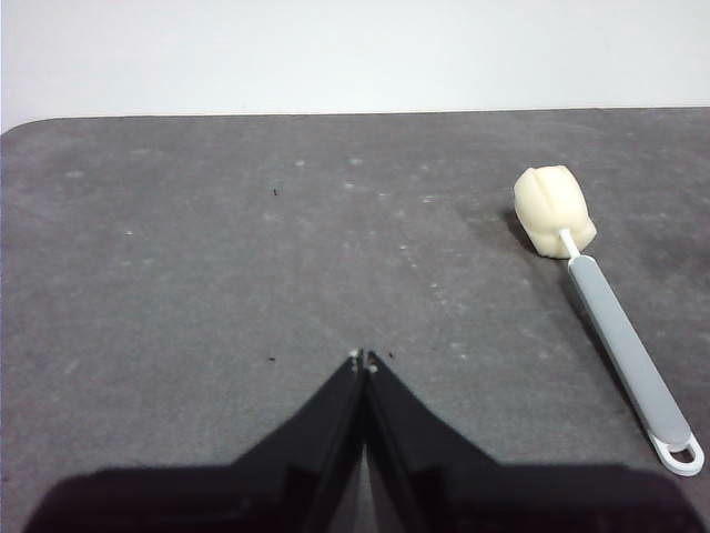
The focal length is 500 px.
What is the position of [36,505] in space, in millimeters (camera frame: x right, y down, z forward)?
(-145, 106, 223)

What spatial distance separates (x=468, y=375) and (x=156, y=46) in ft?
1.962

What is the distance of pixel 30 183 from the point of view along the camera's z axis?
0.508m

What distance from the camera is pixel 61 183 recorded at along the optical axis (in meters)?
0.510

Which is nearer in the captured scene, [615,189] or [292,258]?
[292,258]

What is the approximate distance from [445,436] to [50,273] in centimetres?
38.1

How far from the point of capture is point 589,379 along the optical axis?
11.55 inches

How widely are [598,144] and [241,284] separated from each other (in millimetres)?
511

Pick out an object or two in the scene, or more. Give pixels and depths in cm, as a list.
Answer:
- brush (605,307): 32.3 cm

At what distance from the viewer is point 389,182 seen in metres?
0.536

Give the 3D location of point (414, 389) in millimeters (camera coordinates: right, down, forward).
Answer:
(29, 69, 283)

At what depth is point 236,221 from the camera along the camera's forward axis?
1.483ft

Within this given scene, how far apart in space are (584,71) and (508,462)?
674 millimetres

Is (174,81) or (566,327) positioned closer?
(566,327)

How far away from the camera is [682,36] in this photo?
28.58 inches

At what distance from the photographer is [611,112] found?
2.526 ft

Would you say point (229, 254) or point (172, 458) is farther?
point (229, 254)

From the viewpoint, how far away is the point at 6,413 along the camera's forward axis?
0.872ft
